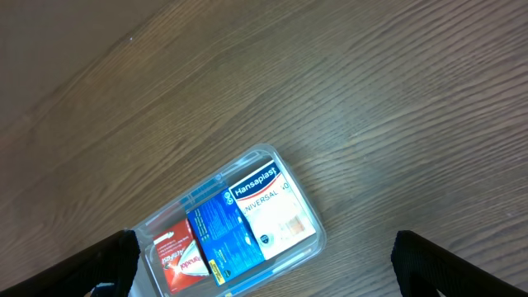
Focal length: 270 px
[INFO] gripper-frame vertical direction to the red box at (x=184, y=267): down
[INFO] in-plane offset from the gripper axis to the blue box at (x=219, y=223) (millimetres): 61 to the left, 181 down
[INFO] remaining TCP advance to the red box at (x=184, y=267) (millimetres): 208
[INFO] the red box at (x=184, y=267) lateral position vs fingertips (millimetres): 114 to the left
